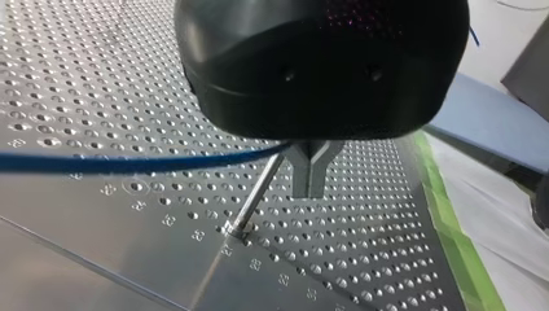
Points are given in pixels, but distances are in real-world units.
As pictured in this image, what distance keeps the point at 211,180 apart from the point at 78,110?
0.11 metres

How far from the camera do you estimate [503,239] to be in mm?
510

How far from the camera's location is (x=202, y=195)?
278mm

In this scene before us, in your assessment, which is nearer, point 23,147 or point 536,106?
point 23,147

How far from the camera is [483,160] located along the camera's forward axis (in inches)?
34.71

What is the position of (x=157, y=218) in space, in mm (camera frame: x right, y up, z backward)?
(-74, -31, -238)

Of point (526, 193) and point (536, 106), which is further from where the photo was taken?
point (536, 106)

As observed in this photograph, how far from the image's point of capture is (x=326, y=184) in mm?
386

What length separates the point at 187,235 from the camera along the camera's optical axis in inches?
9.38

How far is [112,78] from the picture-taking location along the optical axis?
14.14 inches

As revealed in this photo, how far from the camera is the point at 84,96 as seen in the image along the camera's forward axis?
1.026 ft

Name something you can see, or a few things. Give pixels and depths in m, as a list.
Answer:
- slim steel post [255,195]: 0.250 m

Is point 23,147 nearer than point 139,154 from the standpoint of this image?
Yes

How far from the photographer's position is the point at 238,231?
25.7cm

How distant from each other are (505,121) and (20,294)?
3.738 ft

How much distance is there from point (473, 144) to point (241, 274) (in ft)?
2.56

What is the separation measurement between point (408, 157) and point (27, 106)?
0.49 m

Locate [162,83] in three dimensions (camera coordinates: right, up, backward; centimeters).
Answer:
(-11.8, 8.6, -40.1)
